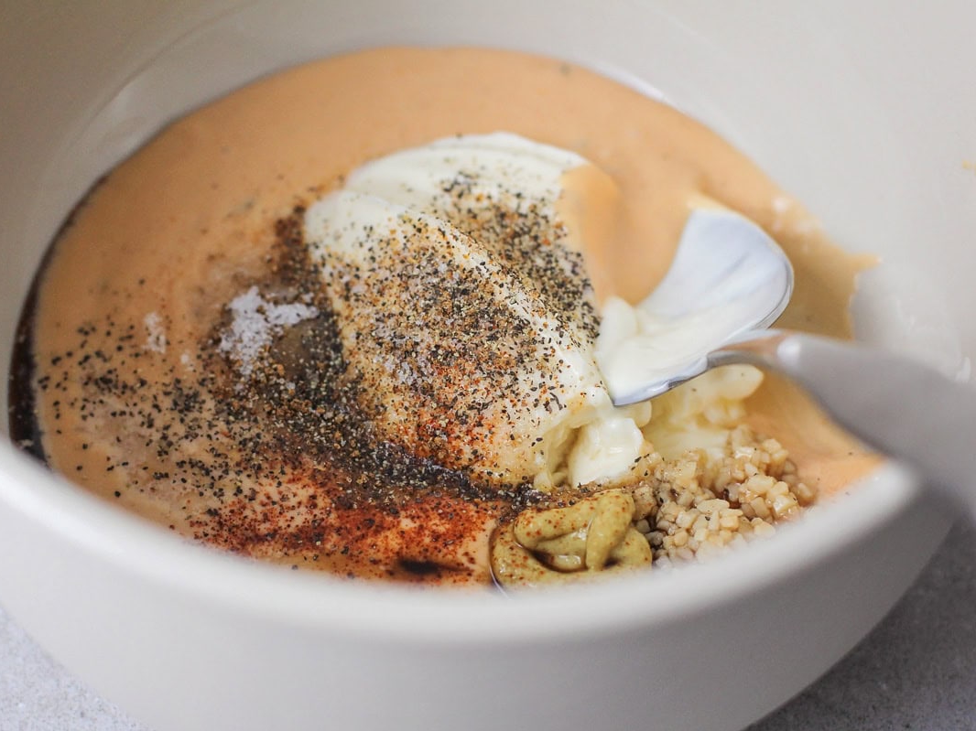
> gripper aperture needed for the white mayonnaise dollop near column 472, row 311? Give it in inches. Digits only.
2.0
> How much distance separates the camera from the white mayonnaise dollop near column 472, row 311? Give it in inches. Digits only.
12.5
